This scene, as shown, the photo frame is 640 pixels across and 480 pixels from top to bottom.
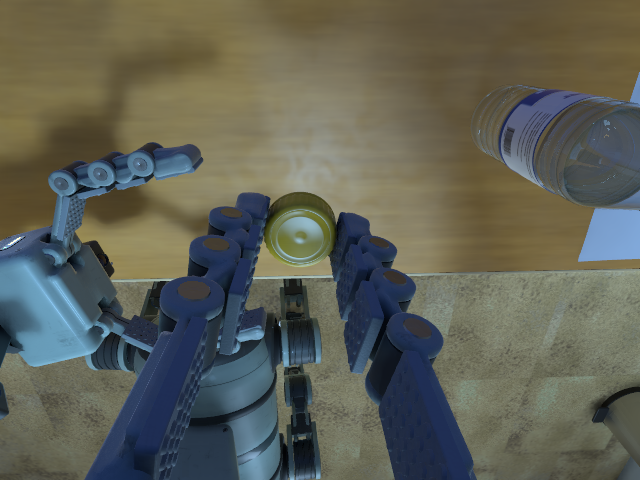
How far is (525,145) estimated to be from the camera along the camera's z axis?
0.26 metres

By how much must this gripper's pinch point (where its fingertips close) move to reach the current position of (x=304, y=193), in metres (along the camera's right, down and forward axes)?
(0.001, -0.023, 0.010)

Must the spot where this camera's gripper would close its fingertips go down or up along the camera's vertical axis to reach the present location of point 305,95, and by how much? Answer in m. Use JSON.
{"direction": "up", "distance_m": 0.129}

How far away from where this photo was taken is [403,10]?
0.992 feet

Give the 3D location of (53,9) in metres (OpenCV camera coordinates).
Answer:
(-0.208, -0.179, 0.292)

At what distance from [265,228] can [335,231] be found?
29 millimetres

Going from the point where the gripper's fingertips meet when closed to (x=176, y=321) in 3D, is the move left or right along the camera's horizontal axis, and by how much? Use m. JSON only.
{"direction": "left", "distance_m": 0.025}

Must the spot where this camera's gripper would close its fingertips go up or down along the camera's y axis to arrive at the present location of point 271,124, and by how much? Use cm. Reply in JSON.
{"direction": "up", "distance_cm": 10.7}

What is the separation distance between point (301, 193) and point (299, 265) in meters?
0.03

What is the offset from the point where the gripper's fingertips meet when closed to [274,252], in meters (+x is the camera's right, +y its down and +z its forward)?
(-0.011, 0.002, 0.009)

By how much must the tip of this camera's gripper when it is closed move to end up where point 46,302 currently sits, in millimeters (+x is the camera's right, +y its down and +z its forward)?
(-163, 36, 85)

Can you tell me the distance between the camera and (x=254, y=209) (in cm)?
14.2

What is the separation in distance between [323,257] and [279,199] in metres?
0.03

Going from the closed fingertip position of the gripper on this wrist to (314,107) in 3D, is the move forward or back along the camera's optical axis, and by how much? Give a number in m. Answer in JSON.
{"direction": "forward", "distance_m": 0.184}

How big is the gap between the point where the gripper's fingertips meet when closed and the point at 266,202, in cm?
2.3

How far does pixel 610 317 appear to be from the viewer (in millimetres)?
1442

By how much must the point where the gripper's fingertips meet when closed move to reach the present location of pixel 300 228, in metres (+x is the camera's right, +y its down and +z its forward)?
(0.000, -0.008, 0.005)

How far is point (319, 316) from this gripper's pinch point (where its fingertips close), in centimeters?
126.1

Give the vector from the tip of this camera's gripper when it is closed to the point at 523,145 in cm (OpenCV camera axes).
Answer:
(14.7, -6.8, 10.7)

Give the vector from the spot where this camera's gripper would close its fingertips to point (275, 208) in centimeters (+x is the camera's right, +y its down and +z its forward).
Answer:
(-1.0, -1.6, 0.5)
